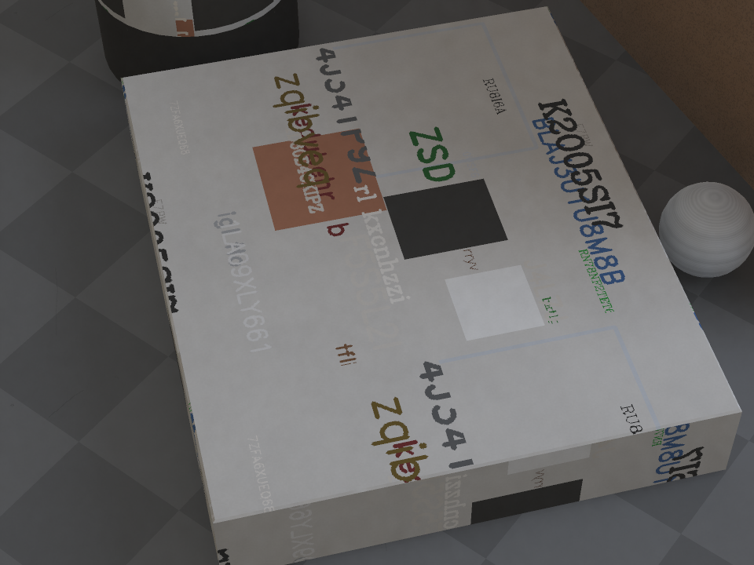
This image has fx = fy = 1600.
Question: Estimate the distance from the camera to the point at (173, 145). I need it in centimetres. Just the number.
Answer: 62.8

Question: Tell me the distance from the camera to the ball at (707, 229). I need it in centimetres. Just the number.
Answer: 60.4

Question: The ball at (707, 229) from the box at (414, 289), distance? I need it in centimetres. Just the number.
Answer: 11.6

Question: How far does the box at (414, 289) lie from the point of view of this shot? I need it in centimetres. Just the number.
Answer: 58.0

